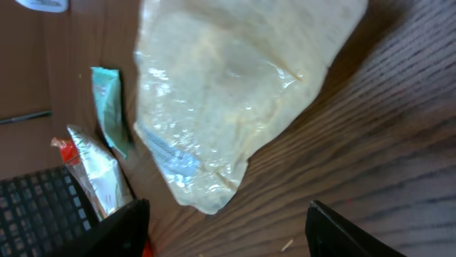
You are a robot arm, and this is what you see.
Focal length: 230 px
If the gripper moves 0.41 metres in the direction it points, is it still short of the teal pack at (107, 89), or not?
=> No.
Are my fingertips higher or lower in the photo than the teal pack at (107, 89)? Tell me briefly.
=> In the photo, the fingertips appear lower than the teal pack at (107, 89).
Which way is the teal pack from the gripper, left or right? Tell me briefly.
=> left
